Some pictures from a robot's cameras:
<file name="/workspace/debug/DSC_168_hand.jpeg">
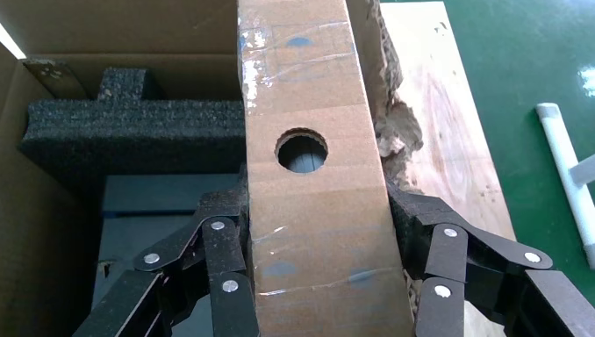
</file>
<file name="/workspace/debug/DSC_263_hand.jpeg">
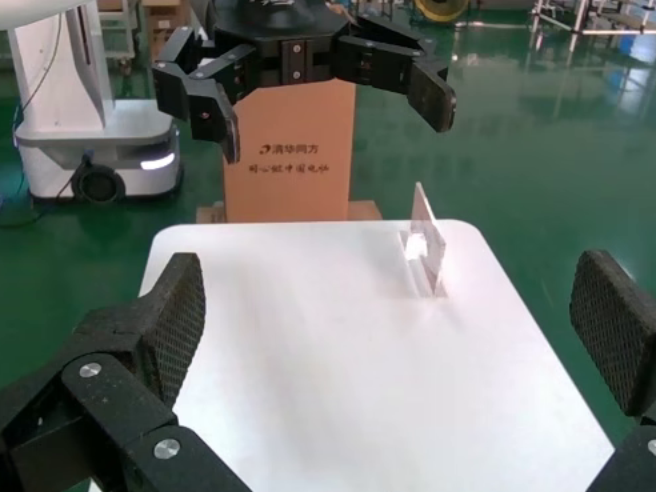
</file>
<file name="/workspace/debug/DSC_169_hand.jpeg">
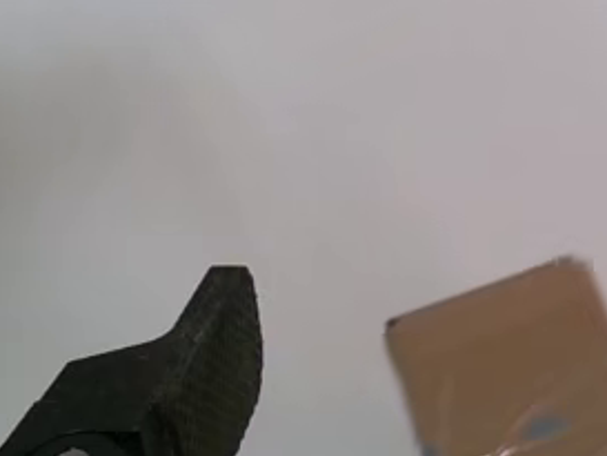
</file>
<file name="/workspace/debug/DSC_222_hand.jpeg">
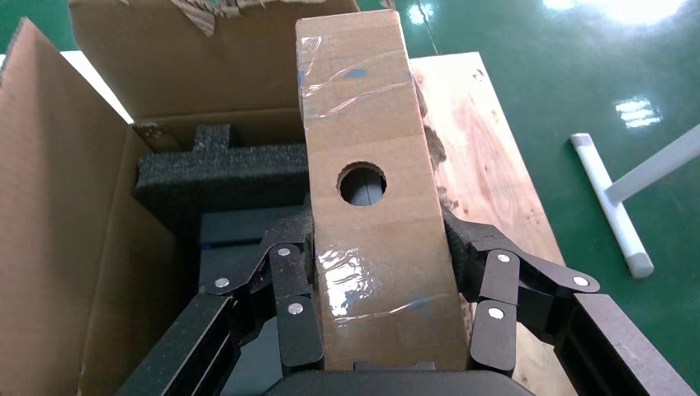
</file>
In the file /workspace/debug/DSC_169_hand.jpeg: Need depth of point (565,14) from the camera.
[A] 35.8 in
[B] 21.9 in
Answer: [B]
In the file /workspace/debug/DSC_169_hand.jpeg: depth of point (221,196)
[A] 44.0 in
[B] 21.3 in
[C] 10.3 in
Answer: [B]
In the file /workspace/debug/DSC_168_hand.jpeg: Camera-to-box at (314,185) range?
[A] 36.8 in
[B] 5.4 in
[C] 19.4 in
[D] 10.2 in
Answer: [B]
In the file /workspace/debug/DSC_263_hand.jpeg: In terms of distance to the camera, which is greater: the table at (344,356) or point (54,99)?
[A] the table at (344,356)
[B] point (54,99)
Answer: [B]
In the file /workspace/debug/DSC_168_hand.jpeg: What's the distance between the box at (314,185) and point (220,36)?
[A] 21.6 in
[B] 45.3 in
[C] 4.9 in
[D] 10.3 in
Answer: [D]
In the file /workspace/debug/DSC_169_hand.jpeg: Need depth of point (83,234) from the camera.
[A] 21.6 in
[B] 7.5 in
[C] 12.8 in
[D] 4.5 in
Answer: [A]
